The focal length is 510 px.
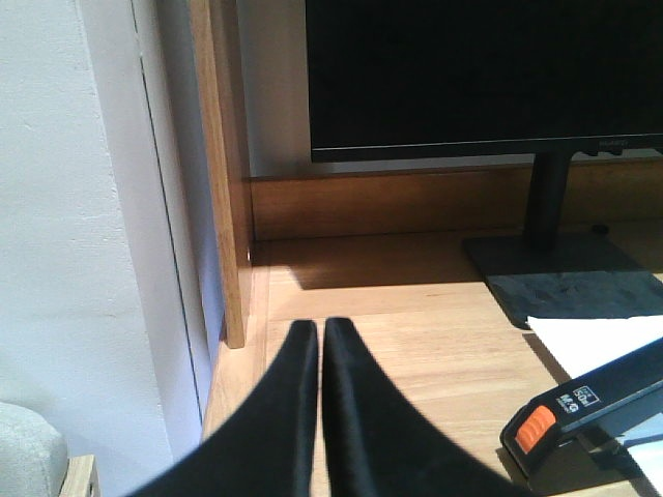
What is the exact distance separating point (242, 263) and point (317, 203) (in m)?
0.18

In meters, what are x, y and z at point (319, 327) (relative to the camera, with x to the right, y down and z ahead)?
(0.002, 0.087, 0.445)

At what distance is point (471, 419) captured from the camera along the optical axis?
385mm

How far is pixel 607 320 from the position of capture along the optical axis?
47.7cm

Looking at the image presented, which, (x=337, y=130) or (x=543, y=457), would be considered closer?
(x=543, y=457)

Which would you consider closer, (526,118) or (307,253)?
(526,118)

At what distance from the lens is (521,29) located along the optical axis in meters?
0.42

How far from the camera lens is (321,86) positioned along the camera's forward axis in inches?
17.06

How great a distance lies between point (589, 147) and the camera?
45.8 cm

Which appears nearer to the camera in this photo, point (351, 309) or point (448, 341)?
point (448, 341)

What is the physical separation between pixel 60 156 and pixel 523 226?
50.2cm

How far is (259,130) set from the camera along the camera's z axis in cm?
63.9

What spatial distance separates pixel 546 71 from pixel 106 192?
1.220 ft

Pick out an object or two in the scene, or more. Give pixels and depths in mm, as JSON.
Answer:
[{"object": "stapler", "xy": [591, 409], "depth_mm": 315}]

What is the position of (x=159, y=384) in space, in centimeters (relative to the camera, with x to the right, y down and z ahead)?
(-14.7, 14.5, 47.7)

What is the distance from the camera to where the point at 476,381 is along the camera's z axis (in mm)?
422

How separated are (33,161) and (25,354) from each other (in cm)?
17.6

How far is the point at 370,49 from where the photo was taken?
42.3 centimetres
